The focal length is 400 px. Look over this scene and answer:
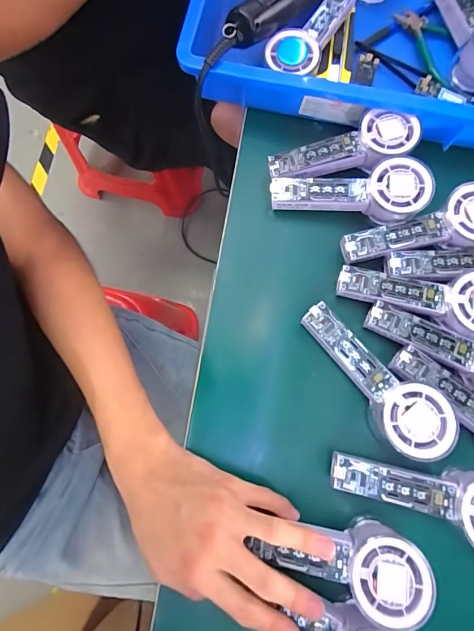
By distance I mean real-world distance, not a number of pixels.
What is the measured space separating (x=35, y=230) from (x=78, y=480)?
0.316 m

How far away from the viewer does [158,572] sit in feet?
1.149

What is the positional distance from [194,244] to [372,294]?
91.2cm

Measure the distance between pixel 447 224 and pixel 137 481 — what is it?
35.7cm

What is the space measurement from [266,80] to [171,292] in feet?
2.938

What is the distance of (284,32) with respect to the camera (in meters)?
0.371

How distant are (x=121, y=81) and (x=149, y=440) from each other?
0.515m

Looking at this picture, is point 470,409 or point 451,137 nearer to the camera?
point 470,409

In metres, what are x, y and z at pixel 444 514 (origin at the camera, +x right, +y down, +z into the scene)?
(0.160, 0.147, 0.341)

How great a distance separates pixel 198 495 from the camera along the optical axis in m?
0.346

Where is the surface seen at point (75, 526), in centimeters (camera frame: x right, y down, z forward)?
(-19.7, 24.5, 52.7)

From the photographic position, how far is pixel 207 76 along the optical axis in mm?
366

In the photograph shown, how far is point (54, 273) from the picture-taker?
379mm

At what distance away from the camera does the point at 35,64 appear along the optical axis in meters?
0.575

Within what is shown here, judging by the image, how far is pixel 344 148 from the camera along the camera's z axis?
14.77 inches

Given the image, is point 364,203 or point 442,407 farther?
point 364,203

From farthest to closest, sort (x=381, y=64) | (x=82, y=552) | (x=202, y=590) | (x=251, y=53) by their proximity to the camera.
1. (x=82, y=552)
2. (x=381, y=64)
3. (x=251, y=53)
4. (x=202, y=590)

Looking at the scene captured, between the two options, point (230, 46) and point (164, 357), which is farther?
point (164, 357)

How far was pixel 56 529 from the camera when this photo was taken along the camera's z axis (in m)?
0.517

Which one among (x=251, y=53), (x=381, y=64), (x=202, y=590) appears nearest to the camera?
(x=202, y=590)

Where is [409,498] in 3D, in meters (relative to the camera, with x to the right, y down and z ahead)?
(0.136, 0.139, 0.347)

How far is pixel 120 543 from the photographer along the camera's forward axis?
1.776ft

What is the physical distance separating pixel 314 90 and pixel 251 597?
0.426 m
